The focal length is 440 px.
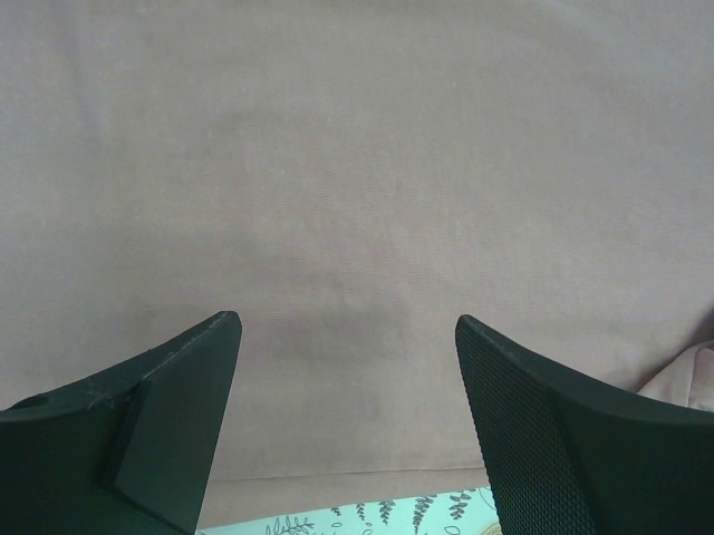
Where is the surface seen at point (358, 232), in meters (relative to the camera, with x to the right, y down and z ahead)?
(0.005, -0.018, 0.206)

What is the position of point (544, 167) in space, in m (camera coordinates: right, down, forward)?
(0.100, -0.053, 0.222)

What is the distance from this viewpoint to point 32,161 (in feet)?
0.585

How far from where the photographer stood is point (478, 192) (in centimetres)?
21.6

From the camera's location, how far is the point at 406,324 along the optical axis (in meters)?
0.214

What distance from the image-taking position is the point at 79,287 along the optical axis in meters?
0.185

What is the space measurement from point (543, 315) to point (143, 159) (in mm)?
207

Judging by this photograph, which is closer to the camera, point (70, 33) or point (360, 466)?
point (70, 33)

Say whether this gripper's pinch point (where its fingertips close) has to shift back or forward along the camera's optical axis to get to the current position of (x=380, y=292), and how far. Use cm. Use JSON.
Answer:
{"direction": "forward", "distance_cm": 6.1}

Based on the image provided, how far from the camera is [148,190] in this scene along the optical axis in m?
0.188

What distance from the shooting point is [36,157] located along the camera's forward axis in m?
0.178

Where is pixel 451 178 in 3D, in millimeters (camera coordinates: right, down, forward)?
(50, -45, 213)

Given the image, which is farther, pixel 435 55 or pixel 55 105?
pixel 435 55

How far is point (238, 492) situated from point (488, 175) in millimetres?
194

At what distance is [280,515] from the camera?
209 mm

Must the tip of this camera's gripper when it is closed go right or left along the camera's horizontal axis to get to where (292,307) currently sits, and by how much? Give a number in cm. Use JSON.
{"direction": "left", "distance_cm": 2.4}

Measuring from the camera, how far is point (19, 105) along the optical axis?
0.176 metres

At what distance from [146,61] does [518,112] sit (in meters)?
0.174

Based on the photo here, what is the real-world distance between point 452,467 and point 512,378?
0.494 feet

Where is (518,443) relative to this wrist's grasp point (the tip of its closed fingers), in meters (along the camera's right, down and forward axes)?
(0.038, 0.019, -0.055)

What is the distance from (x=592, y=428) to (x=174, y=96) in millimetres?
192

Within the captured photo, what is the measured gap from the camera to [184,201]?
191mm

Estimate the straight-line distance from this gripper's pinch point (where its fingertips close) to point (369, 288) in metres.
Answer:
0.062

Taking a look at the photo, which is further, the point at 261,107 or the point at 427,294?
the point at 427,294

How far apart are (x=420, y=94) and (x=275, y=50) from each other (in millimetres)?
69
